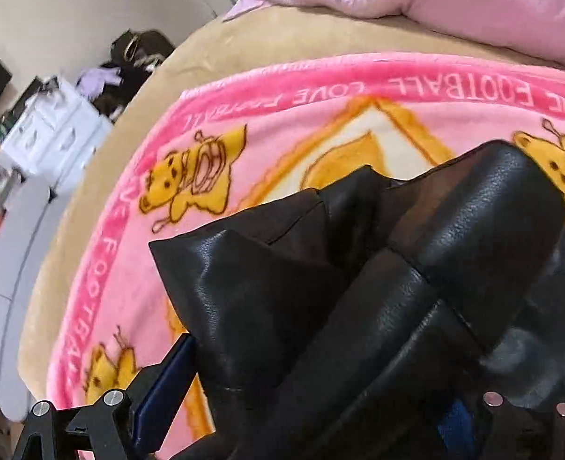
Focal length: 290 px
> What distance is the spot at pixel column 320, row 184 from the camera at? [cm] Round it.
35 cm or so.
> How much distance separates the camera from the spot at pixel column 146, row 348? [cm] Round it.
The camera is 33 cm from the spot at pixel column 146, row 348.
> Which one is deeper in the image, the spot at pixel column 134, row 148 or the spot at pixel column 116, row 294?
The spot at pixel column 134, row 148 lies farther out.
> closest to cam between the spot at pixel column 374, row 134 and the spot at pixel column 345, row 15?
That would be the spot at pixel column 374, row 134.
> How far away does the spot at pixel column 70, row 341 sit from the point where this was shot? [cm] Round it.
The spot at pixel column 70, row 341 sits about 39 cm away.
> need distance the spot at pixel column 116, row 294 to the spot at pixel column 320, row 184
[cm] Round it.
Somewhere around 35 cm.
